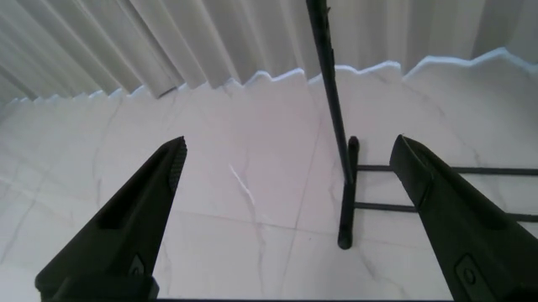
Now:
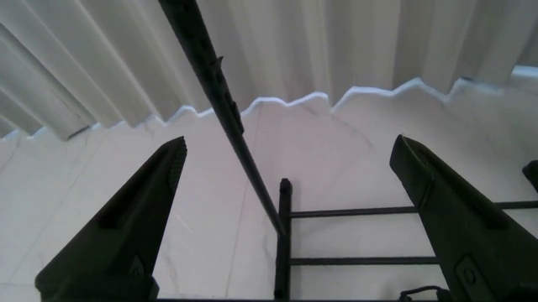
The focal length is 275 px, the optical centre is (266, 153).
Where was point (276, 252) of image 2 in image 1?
[342, 196]
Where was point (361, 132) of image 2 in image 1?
[431, 100]
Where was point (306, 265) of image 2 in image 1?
[369, 209]
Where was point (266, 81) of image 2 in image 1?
[340, 49]
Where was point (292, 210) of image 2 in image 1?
[359, 163]
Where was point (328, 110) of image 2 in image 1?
[399, 78]
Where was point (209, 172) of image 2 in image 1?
[282, 128]
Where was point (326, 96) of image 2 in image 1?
[399, 65]
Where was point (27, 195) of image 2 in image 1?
[131, 140]
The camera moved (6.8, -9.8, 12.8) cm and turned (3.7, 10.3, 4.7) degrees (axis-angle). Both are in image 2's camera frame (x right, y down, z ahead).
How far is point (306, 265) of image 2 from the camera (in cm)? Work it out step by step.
In image 1: (369, 209)
Lens distortion: small
Corrected for the turn = (369, 209) rotated by (-3.7, -10.3, -4.7) degrees = (321, 218)
Disparity in y = 218 − 265 = -47 px
Pixels from centre = 218 − 153 = 65 px
Depth = (focal length × move down − pixels from centre × move ahead) ÷ disparity = (275 × (-9.8) − 65 × 12.8) ÷ (-47) = (-2695 − 832) ÷ (-47) = -3527 ÷ (-47) = 75.0 cm
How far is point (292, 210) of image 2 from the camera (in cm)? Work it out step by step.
In image 1: (359, 163)
Lens distortion: small
Corrected for the turn = (359, 163) rotated by (-3.7, -10.3, -4.7) degrees = (308, 175)
Disparity in y = 175 − 210 = -35 px
Pixels from centre = 175 − 153 = 22 px
Depth = (focal length × move down − pixels from centre × move ahead) ÷ disparity = (275 × (-9.8) − 22 × 12.8) ÷ (-35) = (-2695 − 281.6) ÷ (-35) = -2976.6 ÷ (-35) = 85.0 cm
